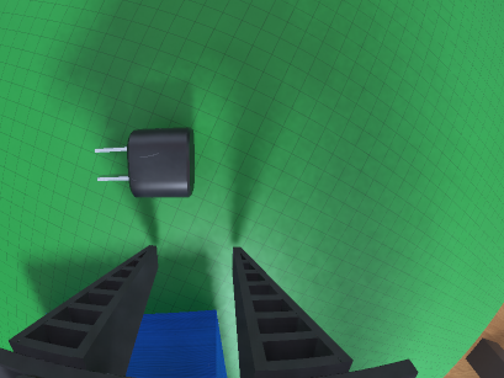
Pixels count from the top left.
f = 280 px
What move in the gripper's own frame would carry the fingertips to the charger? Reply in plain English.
To get to the charger: 11 millimeters left, 48 millimeters up and 20 millimeters back.

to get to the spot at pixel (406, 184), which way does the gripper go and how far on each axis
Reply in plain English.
Head 118 millimeters right, 38 millimeters up and 8 millimeters forward.

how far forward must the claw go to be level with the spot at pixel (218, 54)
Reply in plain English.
6 millimeters forward.

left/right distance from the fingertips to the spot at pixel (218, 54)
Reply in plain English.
12 millimeters right, more or less.

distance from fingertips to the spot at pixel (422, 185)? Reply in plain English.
137 millimeters, roughly.

